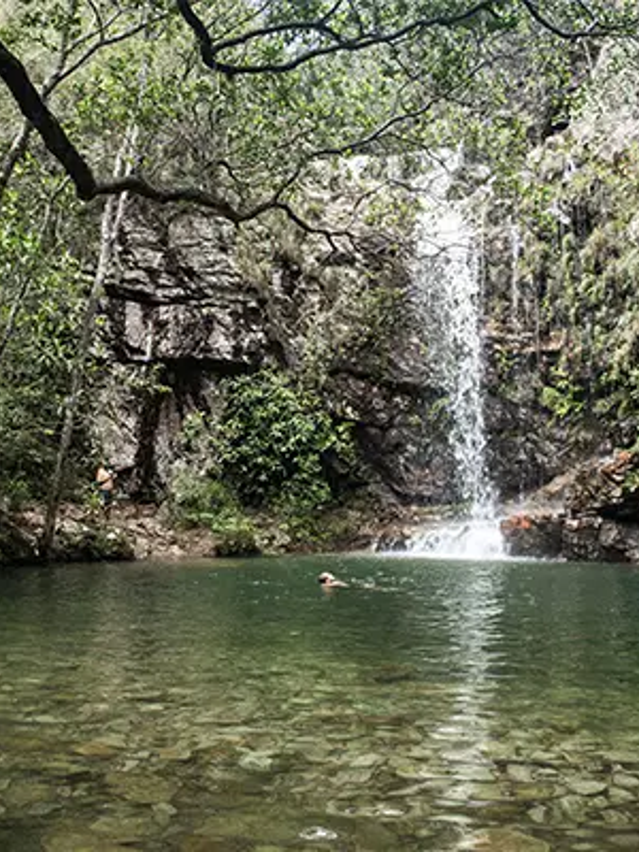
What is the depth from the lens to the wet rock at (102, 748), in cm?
391.8
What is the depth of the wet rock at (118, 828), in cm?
297.3
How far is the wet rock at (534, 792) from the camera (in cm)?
341.8
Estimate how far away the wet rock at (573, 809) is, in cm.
321.9
